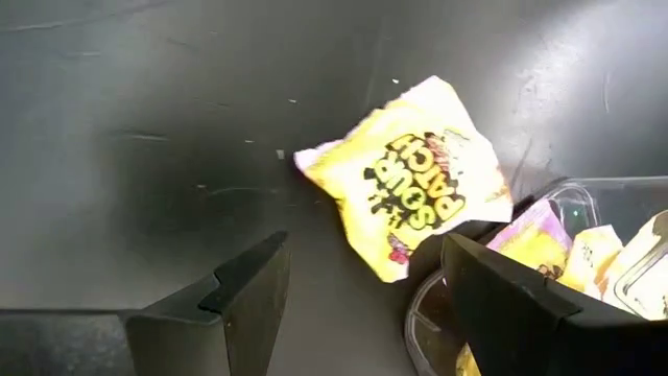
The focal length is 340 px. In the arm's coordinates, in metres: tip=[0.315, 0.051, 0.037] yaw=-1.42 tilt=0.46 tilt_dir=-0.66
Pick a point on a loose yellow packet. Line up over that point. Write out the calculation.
Loose yellow packet: at (411, 188)
Going straight down, the gripper lands at: (344, 238)
Error right in the picture ≈ 0.021 m
Error up in the picture ≈ 0.019 m
Picture right, in the arm's axes = (cos(yaw), sin(yaw)) = (cos(-1.42), sin(-1.42)) = (0.150, -0.989)
Picture up, in the arm's axes = (-sin(yaw), cos(yaw)) = (0.989, 0.150)
Move = error right × picture right + error up × picture up = 0.021 × (0.150, -0.989) + 0.019 × (0.989, 0.150) = (0.022, -0.018) m
Target = tip + move = (0.315, 0.051) + (0.022, -0.018) = (0.337, 0.033) m
Distance to move = √(0.022² + (-0.018)²) = 0.028 m
Lined up already (within 0.02 m)? 0.028 ≥ 0.02, so no
